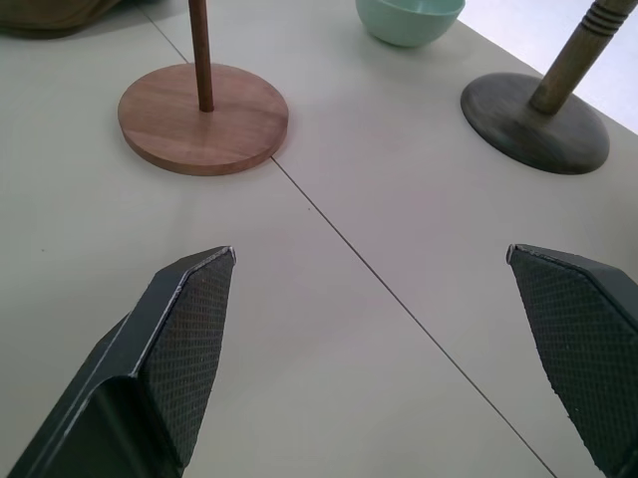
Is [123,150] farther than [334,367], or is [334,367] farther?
[123,150]

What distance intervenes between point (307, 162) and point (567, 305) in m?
0.280

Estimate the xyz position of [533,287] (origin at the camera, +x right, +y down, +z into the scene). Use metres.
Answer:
(0.051, 0.011, 0.092)

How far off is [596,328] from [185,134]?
0.316 m

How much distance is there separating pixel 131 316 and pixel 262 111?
32.0cm

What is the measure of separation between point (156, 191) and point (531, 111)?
1.294 ft

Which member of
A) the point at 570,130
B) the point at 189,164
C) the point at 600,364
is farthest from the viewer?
the point at 570,130

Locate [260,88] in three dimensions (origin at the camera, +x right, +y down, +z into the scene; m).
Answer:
(-0.051, -0.145, 0.377)

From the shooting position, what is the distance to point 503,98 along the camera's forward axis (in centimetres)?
43.7

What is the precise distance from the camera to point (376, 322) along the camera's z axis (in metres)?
0.255

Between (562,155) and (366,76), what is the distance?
222 mm

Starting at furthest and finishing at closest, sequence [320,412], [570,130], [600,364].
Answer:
[570,130]
[320,412]
[600,364]

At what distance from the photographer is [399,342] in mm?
249

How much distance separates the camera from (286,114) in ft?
1.176

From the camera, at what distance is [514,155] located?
38.7 centimetres

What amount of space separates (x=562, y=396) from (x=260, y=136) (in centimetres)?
29.9

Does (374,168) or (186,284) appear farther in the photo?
(374,168)

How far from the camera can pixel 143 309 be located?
67 mm

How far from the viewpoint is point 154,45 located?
41.4 centimetres

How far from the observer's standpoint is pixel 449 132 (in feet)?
1.328

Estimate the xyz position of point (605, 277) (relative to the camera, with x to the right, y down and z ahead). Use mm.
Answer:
(54, 7, 72)

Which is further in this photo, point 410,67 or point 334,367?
point 410,67

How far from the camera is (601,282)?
0.071m
